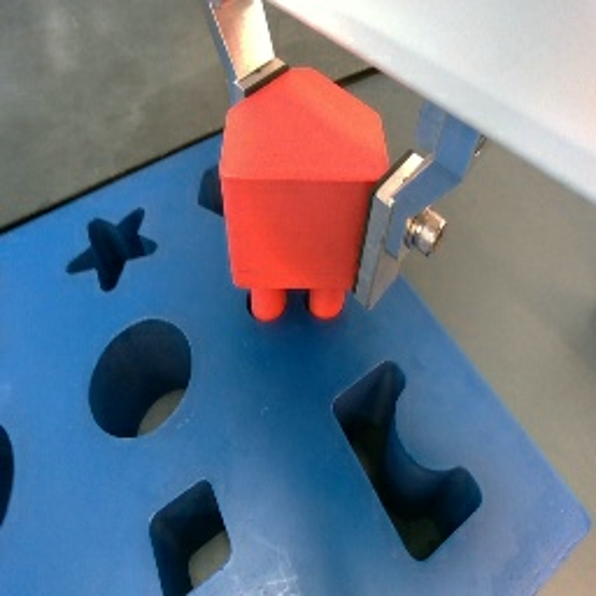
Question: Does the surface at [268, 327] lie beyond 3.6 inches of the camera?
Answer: Yep

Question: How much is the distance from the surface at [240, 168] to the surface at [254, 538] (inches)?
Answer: 3.6 inches

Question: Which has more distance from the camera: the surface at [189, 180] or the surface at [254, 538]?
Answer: The surface at [189, 180]

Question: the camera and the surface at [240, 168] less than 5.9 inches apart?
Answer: Yep

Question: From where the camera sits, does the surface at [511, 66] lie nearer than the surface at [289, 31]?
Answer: Yep

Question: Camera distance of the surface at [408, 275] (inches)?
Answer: 9.3 inches

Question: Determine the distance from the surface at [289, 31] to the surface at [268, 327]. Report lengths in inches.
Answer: 10.3 inches

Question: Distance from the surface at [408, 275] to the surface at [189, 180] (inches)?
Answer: 5.7 inches

